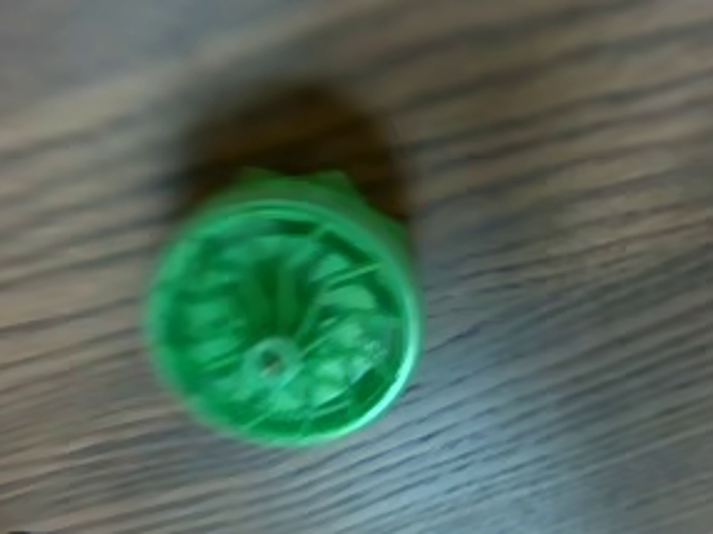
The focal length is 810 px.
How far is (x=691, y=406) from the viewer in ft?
0.587

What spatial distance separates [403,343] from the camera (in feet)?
0.484

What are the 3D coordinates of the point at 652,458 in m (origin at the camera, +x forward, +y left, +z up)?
(0.184, -0.069, -0.044)

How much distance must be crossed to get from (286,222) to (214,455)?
0.072m

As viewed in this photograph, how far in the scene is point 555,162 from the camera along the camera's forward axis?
160 mm

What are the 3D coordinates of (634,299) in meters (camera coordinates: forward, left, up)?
(0.170, -0.059, -0.007)

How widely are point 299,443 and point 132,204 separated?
0.193ft

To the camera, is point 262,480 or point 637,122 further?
point 262,480

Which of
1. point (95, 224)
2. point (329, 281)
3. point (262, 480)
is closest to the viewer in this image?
point (329, 281)

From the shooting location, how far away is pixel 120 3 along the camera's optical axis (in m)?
0.152

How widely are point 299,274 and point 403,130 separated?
3.7 centimetres

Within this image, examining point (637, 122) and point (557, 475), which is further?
point (557, 475)

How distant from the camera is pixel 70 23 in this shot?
15.3cm

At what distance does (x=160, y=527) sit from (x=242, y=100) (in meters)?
0.105

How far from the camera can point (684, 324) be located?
172mm

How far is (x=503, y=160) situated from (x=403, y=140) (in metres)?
0.020

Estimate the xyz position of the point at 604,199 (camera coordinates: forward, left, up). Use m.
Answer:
(0.162, -0.050, 0.014)

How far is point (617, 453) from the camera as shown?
0.603ft

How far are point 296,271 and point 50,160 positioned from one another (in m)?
0.058

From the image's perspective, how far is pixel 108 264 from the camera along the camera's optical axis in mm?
170

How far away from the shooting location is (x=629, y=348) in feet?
0.571

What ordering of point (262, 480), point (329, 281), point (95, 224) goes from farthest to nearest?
point (262, 480)
point (95, 224)
point (329, 281)

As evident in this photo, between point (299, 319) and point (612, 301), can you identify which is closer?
point (299, 319)
